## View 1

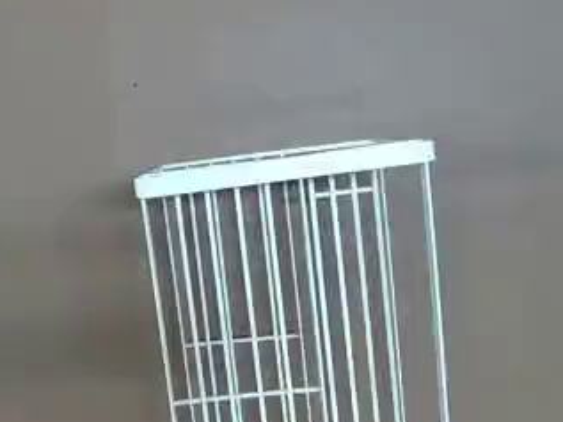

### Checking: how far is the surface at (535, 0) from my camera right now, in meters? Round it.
0.58

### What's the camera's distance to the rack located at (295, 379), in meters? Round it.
0.60

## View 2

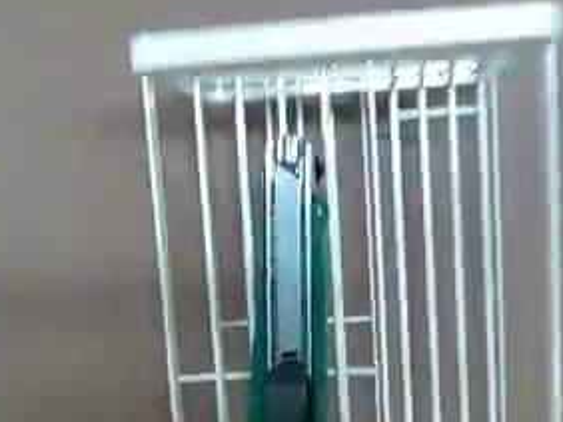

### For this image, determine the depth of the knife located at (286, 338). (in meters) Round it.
0.39

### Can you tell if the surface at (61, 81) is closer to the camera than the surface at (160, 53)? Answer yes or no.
No

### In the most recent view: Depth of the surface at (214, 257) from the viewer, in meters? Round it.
0.51

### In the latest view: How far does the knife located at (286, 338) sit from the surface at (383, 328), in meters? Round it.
0.13

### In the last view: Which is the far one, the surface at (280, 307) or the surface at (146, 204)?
surface at (146, 204)

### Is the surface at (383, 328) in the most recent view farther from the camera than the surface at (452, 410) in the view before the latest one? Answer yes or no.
No

